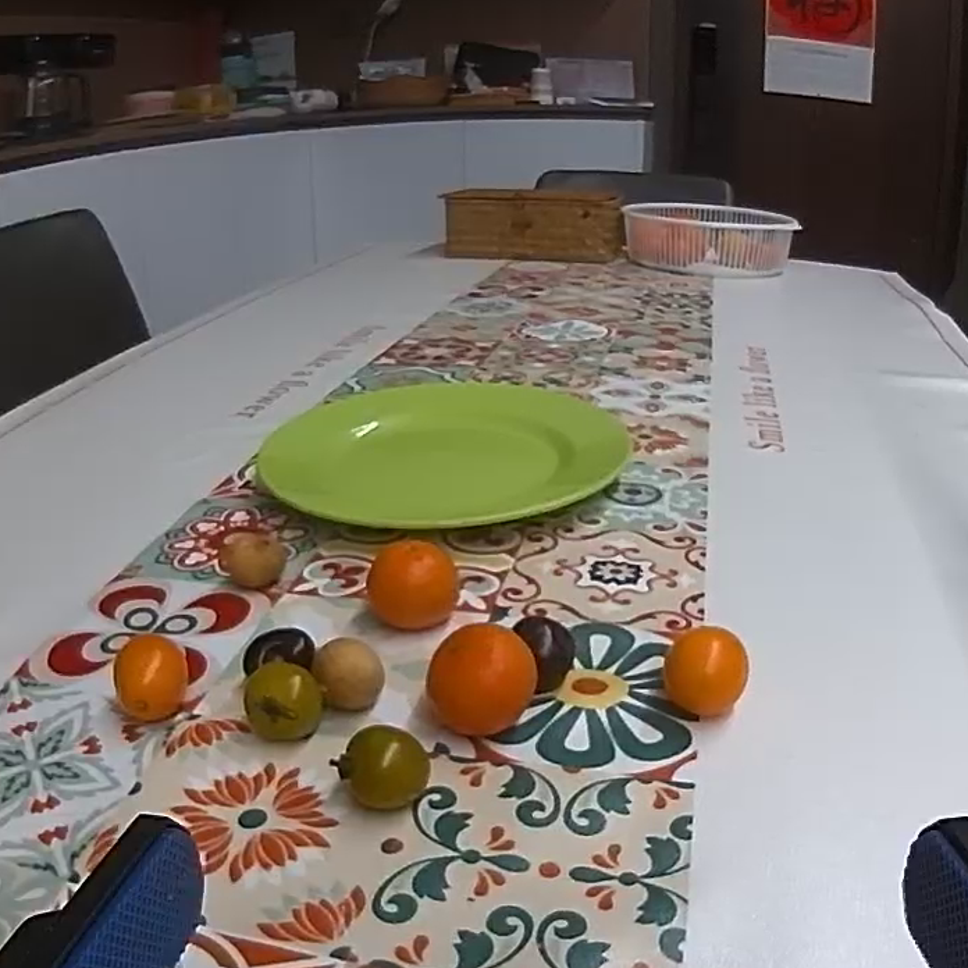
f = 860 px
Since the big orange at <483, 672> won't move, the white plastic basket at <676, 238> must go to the left in the image to meet it.
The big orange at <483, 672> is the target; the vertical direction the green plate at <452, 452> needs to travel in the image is down.
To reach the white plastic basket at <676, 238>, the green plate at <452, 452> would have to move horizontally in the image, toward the right.
